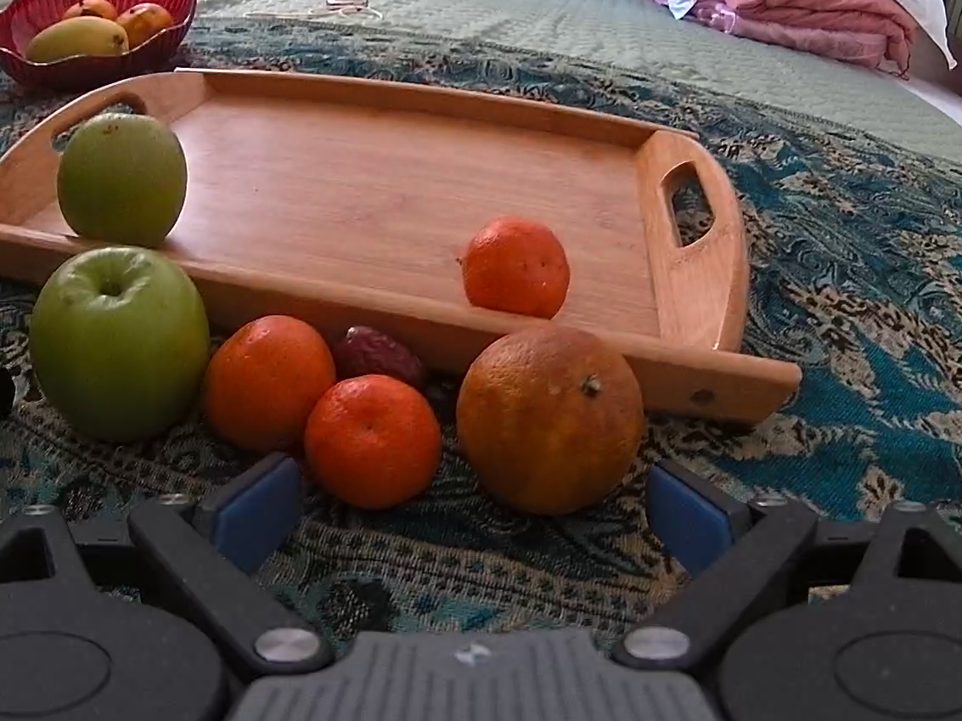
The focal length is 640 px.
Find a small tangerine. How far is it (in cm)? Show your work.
Location: (517, 268)
Edge pixels: (461, 256), (570, 275)
Span in the image = √((570 − 461)² + (275 − 256)²) = 111 px
True span ≈ 3.8 cm
Distance from the camera = focal length × true span / span in the image = 640 × 3.8 / 111 = 21.9 cm
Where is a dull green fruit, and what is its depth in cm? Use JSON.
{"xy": [121, 179], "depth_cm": 21.1}
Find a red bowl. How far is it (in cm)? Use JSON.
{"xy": [15, 33], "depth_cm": 46.1}
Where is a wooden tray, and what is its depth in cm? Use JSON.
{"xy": [356, 169], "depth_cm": 32.7}
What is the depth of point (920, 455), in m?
0.183
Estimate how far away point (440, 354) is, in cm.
20.4
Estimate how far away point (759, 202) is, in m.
0.365
